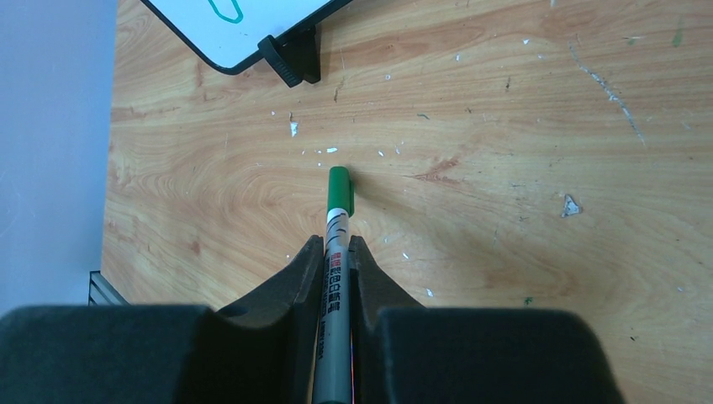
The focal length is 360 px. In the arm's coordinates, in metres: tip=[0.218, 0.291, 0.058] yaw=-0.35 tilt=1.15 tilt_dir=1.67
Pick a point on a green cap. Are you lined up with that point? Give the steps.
Green cap: at (340, 194)
Going straight down, the gripper lands at: (401, 245)
Offset right in the picture ≈ -0.021 m
Offset up in the picture ≈ 0.025 m
Picture right, in the arm's axes = (cos(yaw), sin(yaw)) = (cos(-0.35), sin(-0.35)) = (0.939, -0.343)
Picture up, in the arm's axes = (-sin(yaw), cos(yaw)) = (0.343, 0.939)
Move = offset right × picture right + offset up × picture up = -0.021 × (0.939, -0.343) + 0.025 × (0.343, 0.939) = (-0.011, 0.031) m
New position = tip + move = (0.218, 0.291) + (-0.011, 0.031) = (0.207, 0.322) m
Length of the move = √((-0.011)² + 0.031²) = 0.033 m
Lined up (within 0.02 m)? 0.033 ≥ 0.02, so no
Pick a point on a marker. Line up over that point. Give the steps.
Marker: at (333, 365)
Going straight down, the gripper lands at: (401, 245)
Offset right in the picture ≈ 0.042 m, after correcting for the viewing angle (in raw pixels, the point is left of the landing spot)
Offset up in the picture ≈ -0.027 m
Picture right, in the arm's axes = (cos(yaw), sin(yaw)) = (cos(-0.35), sin(-0.35)) = (0.939, -0.343)
Picture up, in the arm's axes = (-sin(yaw), cos(yaw)) = (0.343, 0.939)
Move = offset right × picture right + offset up × picture up = 0.042 × (0.939, -0.343) + (-0.027) × (0.343, 0.939) = (0.030, -0.040) m
New position = tip + move = (0.218, 0.291) + (0.030, -0.040) = (0.248, 0.251) m
Length of the move = √(0.030² + (-0.040)²) = 0.050 m
Already lined up (within 0.02 m)? 0.050 ≥ 0.02, so no
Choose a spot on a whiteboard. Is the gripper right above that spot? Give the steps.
Whiteboard: at (224, 25)
Going straight down, the gripper lands at: (401, 245)
Offset right in the picture ≈ -0.094 m
Offset up in the picture ≈ 0.133 m
Picture right, in the arm's axes = (cos(yaw), sin(yaw)) = (cos(-0.35), sin(-0.35)) = (0.939, -0.343)
Picture up, in the arm's axes = (-sin(yaw), cos(yaw)) = (0.343, 0.939)
Move = offset right × picture right + offset up × picture up = -0.094 × (0.939, -0.343) + 0.133 × (0.343, 0.939) = (-0.043, 0.157) m
New position = tip + move = (0.218, 0.291) + (-0.043, 0.157) = (0.175, 0.448) m
Length of the move = √((-0.043)² + 0.157²) = 0.163 m
Lined up (within 0.02 m)? 0.163 ≥ 0.02, so no
